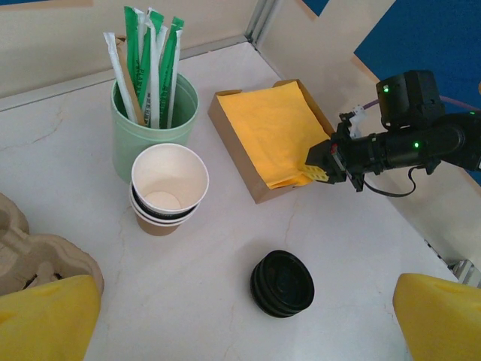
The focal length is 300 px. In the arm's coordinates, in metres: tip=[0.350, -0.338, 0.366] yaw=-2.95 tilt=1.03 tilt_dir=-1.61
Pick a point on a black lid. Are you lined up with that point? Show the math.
Black lid: at (281, 281)
Going straight down, the gripper lands at: (152, 340)
Error right in the image ≈ 0.171 m
Error up in the image ≈ 0.076 m
Image right, in the arm's axes = (cos(yaw), sin(yaw)) = (cos(-2.95), sin(-2.95)) = (-0.982, -0.190)
Image up, in the arm's axes = (-sin(yaw), cos(yaw)) = (0.190, -0.982)
Move = error right × image right + error up × image up = 0.171 × (-0.982, -0.190) + 0.076 × (0.190, -0.982) = (-0.153, -0.107) m
Target = tip + move = (0.350, -0.338) + (-0.153, -0.107) = (0.197, -0.445) m
Length of the move = √((-0.153)² + (-0.107)²) = 0.187 m
Lined up (within 0.02 m)? 0.187 ≥ 0.02, so no
